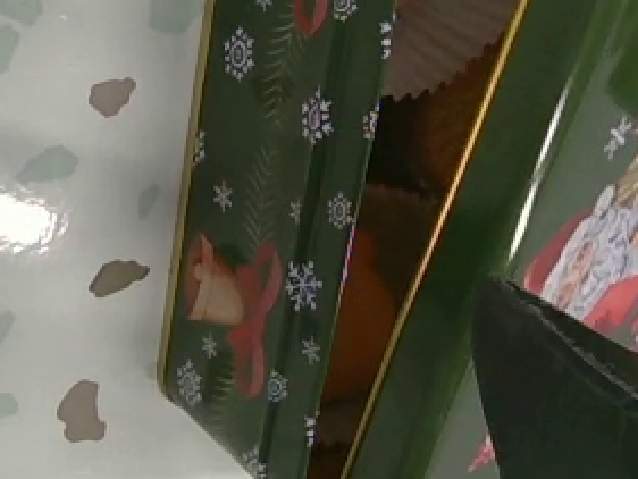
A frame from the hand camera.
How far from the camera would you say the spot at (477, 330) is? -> Its depth is about 0.148m.
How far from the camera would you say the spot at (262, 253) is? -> Its depth is about 0.194m.
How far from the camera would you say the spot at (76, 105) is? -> Its depth is about 0.182m.
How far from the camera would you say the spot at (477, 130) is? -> Its depth is about 0.168m.
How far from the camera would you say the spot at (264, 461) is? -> Its depth is about 0.201m.
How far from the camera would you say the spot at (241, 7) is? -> Its depth is about 0.188m.
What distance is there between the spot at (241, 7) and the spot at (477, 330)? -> Somewhere around 0.087m.
